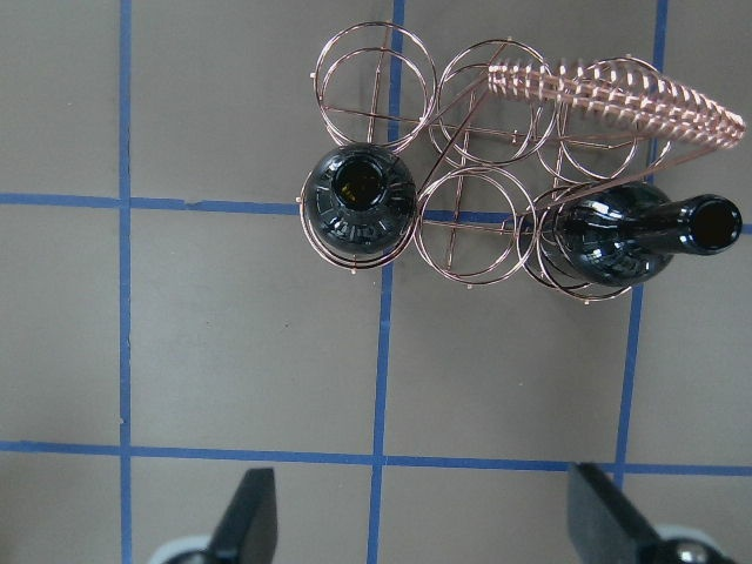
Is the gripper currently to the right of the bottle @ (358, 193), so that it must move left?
yes
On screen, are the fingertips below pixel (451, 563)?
no
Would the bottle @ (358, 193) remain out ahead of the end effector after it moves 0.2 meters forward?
no
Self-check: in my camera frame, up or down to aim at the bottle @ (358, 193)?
up
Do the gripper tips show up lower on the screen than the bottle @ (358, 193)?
yes
